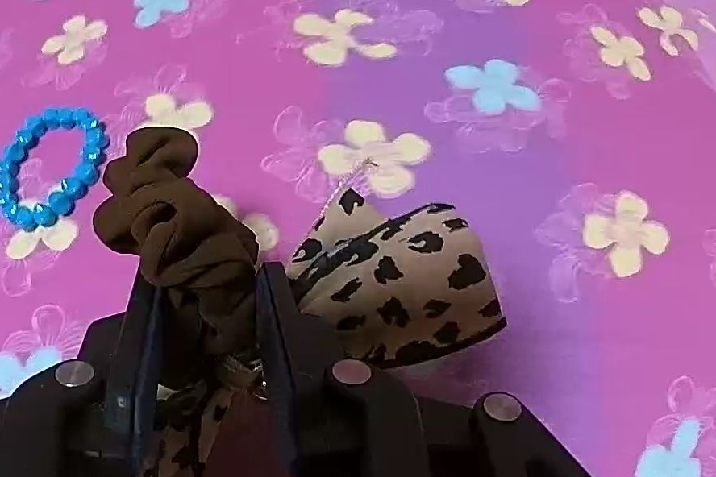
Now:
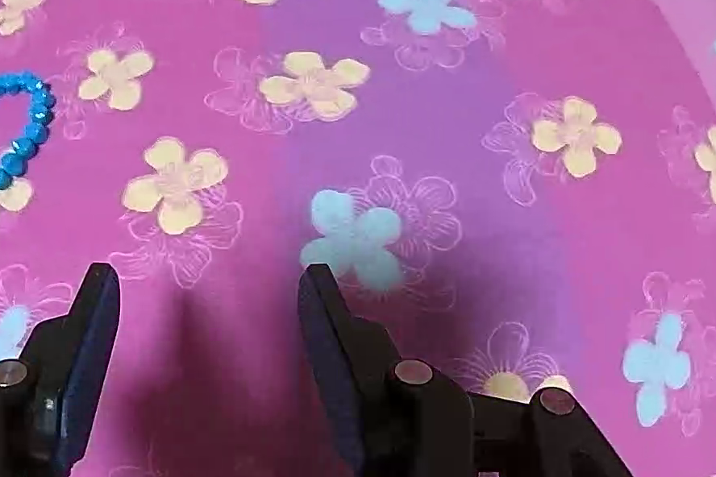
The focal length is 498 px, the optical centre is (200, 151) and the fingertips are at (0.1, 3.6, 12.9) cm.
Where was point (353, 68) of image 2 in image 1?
[414, 144]
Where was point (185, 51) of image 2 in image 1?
[247, 106]
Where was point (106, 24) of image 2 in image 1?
[168, 67]
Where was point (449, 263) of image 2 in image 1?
[486, 355]
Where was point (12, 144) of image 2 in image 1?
[61, 182]
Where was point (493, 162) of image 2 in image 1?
[542, 255]
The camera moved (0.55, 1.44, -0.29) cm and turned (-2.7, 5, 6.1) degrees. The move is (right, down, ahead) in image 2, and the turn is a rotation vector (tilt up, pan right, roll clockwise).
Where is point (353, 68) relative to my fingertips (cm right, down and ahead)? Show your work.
In image 1: (414, 144)
Lens distortion: small
Without the rotation = (414, 144) rotated by (2.7, -5, -6.1) degrees = (362, 101)
Shift in y = 101 - 68 = 33 px
Pixels from centre = 101 - 151 = -50 px
Depth = (focal length × move down - pixels from centre × move ahead) / shift = (498 × 1.44 - (-50) × (-0.29)) / 33 = (717.12 - 14.5) / 33 = 702.62 / 33 = 21.3 cm
Right of the camera ≈ 6.8 cm
Down from the camera ≈ -3.7 cm
From the fingertips = (right, down, depth) - fingertips = (6.8, -3.7, 21.3) - (0.1, 3.6, 12.9) = (6.7, -7.3, 8.4) cm
Between the fingers? no
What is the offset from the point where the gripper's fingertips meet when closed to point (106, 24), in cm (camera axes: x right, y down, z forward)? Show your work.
In image 1: (168, 67)
Lens distortion: too large to triangulate
Depth ≈ 25.1 cm
Right of the camera ≈ -4.9 cm
Down from the camera ≈ -6.7 cm
From the fingertips = (right, down, depth) - fingertips = (-4.9, -6.7, 25.1) - (0.1, 3.6, 12.9) = (-5.0, -10.3, 12.2) cm
Between the fingers? no
